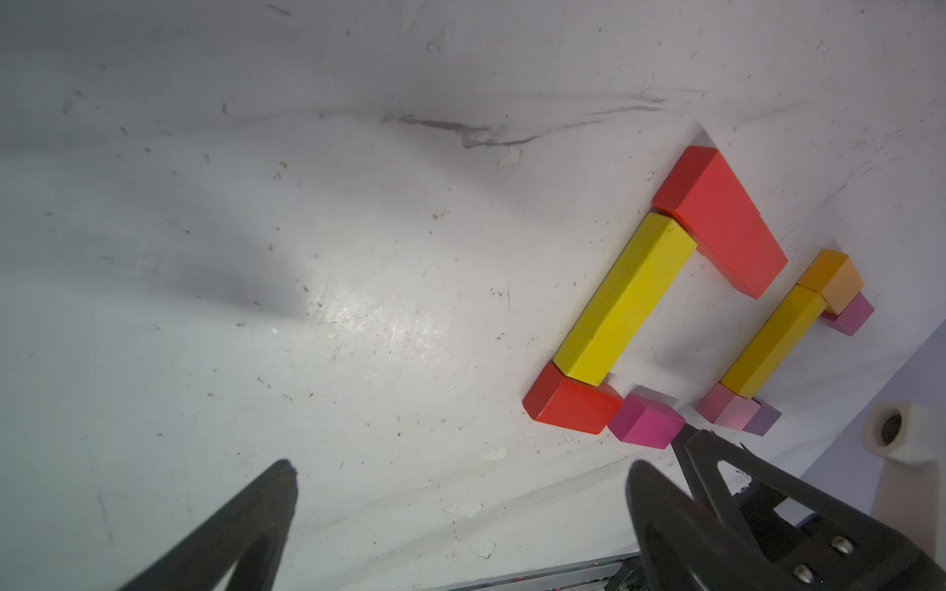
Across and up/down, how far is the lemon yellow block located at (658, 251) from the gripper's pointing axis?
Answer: right: 9.4 centimetres, then up: 3.1 centimetres
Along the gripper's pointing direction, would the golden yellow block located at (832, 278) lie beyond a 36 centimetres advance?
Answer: no
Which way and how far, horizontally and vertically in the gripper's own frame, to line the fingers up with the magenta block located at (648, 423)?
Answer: right: 12.7 centimetres, then down: 9.3 centimetres
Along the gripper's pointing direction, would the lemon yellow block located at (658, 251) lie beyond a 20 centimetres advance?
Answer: no
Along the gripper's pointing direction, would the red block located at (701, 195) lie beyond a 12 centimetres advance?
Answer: no
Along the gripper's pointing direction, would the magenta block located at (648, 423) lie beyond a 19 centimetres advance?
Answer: no
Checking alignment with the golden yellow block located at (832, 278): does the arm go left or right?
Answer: right
